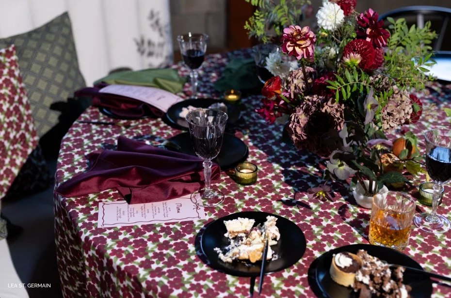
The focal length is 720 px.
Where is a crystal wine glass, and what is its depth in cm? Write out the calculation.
Pixel: (206, 148)
Endpoints: (205, 108), (207, 205)
Size in pixels = √((207 - 205)² + (205 - 108)²) = 97 px
Real size ≈ 18.3 cm
Depth = focal length × real size / size in pixels = 720 × 18.3 / 97 = 135.8 cm
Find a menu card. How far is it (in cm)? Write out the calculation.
Pixel: (148, 212)
Endpoints: (99, 215), (202, 210)
Size in pixels = √((202 - 99)² + (215 - 210)²) = 103 px
Real size ≈ 19.4 cm
Depth = focal length × real size / size in pixels = 720 × 19.4 / 103 = 135.6 cm
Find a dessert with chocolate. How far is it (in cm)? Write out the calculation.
Pixel: (249, 240)
Endpoints: (216, 251), (278, 229)
Size in pixels = √((278 - 216)² + (251 - 229)²) = 66 px
Real size ≈ 11.4 cm
Depth = focal length × real size / size in pixels = 720 × 11.4 / 66 = 124.4 cm
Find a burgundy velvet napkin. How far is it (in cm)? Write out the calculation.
Pixel: (140, 174)
Endpoints: (58, 186), (220, 170)
Size in pixels = √((220 - 58)² + (186 - 170)²) = 163 px
Real size ≈ 31.8 cm
Depth = focal length × real size / size in pixels = 720 × 31.8 / 163 = 140.5 cm
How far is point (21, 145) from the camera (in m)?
1.82
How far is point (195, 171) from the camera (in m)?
1.40
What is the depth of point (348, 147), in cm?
133.2
